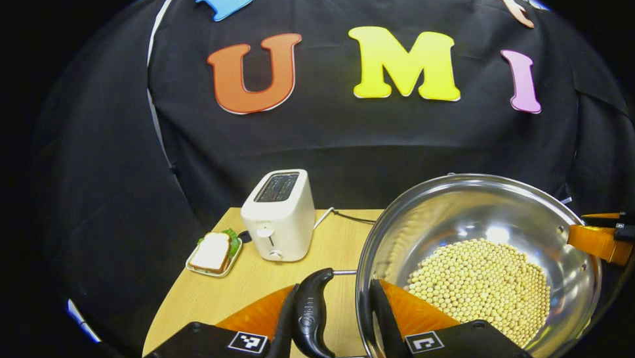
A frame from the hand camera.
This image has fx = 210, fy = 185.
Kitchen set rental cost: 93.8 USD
Tell me: point 416,332 or the pot seen at 479,265, which is nearer the camera?
Answer: It's point 416,332.
Which of the two, point 357,349 or point 206,288, is further from the camera?
Answer: Point 206,288 is the farther one.
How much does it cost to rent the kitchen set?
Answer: 93.8 USD
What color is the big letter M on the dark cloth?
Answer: The letter M is yellow.
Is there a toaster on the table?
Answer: Yes, a toaster is standing on the table.
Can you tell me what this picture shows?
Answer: A gripper holds a shiny metal pan with small round beige pieces in it over a wooden table, with a white toaster, a sandwich on a small dish and colorful letters on a black cloth behind.
How far back from the lens is the tabletop seen at 240,285?
Answer: The tabletop seen at 240,285 sits about 382 millimetres away.
I want to know how far point 164,213 is from the camera.
Answer: Roughly 612 millimetres.
